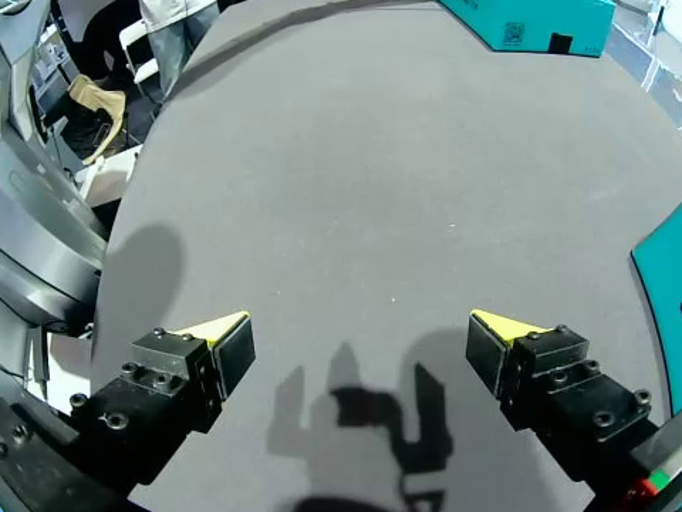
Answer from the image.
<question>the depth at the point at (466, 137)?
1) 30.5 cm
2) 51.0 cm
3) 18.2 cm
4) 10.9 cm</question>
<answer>1) 30.5 cm</answer>
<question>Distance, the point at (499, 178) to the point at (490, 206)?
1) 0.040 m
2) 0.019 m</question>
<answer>1) 0.040 m</answer>
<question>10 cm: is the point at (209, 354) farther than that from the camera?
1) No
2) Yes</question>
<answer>1) No</answer>
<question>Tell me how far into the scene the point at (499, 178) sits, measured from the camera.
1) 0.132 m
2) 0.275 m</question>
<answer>2) 0.275 m</answer>
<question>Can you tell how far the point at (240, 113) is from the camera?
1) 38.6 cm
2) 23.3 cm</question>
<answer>1) 38.6 cm</answer>
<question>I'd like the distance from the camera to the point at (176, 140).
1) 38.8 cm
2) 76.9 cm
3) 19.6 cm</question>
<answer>1) 38.8 cm</answer>
